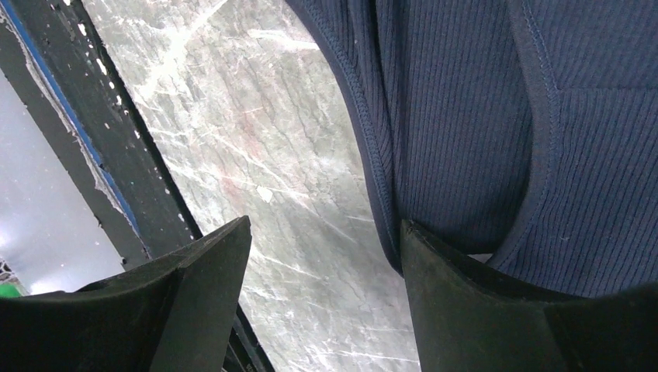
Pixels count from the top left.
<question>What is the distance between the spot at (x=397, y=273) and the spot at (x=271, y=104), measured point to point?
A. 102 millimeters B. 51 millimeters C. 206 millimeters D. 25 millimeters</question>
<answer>A. 102 millimeters</answer>
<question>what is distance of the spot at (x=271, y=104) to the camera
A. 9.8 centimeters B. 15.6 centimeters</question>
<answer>B. 15.6 centimeters</answer>
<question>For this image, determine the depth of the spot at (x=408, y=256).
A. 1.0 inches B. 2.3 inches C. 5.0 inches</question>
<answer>C. 5.0 inches</answer>
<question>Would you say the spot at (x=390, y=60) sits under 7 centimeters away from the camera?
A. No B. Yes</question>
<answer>A. No</answer>
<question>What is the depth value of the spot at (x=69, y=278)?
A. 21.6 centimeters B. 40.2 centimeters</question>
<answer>B. 40.2 centimeters</answer>
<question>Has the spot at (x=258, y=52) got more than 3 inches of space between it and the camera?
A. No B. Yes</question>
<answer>B. Yes</answer>
